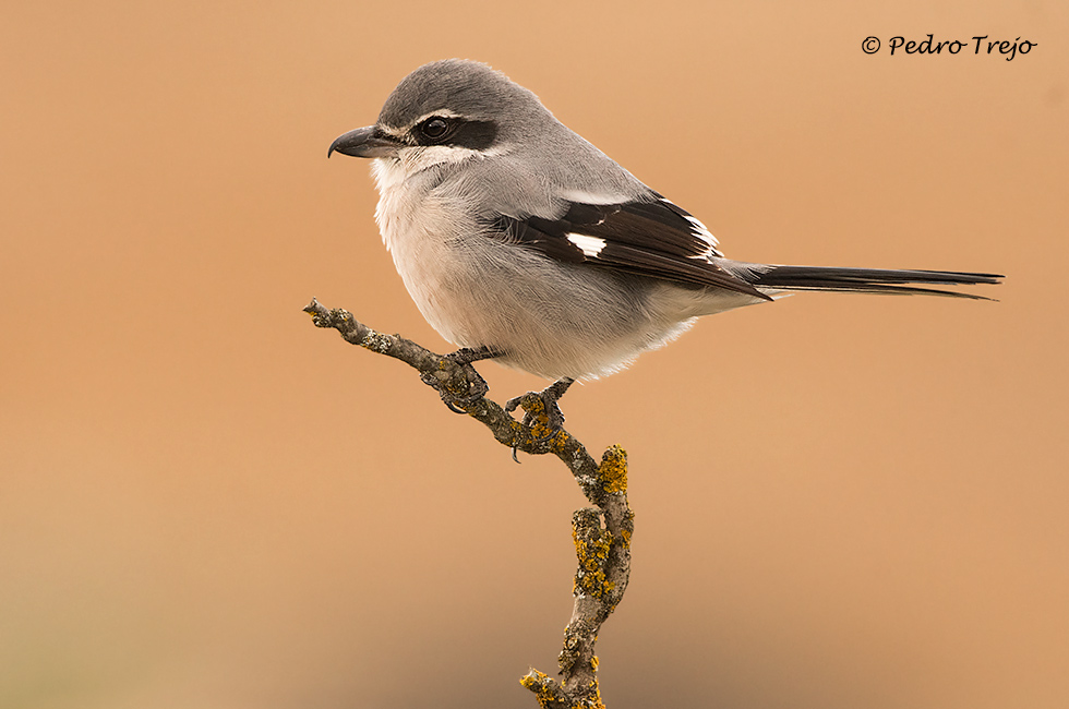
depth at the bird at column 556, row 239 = 419 mm.
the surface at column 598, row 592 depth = 380 mm.
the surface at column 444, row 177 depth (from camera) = 436 mm.
